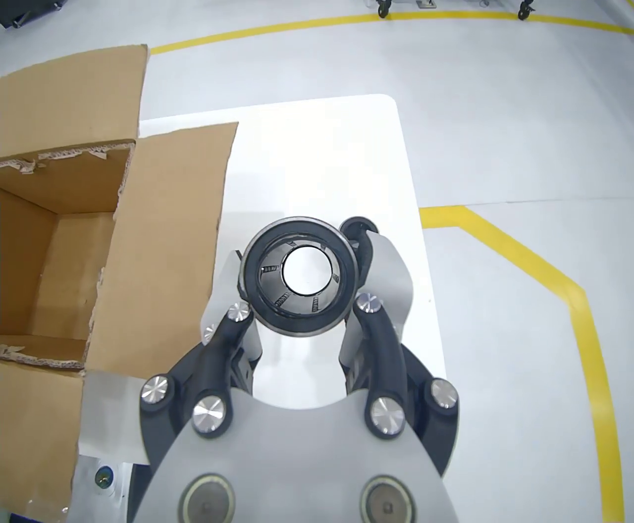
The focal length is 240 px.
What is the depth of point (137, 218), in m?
0.215
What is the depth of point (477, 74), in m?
1.221
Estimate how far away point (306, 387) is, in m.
0.314
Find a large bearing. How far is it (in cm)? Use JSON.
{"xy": [289, 311], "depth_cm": 10.2}
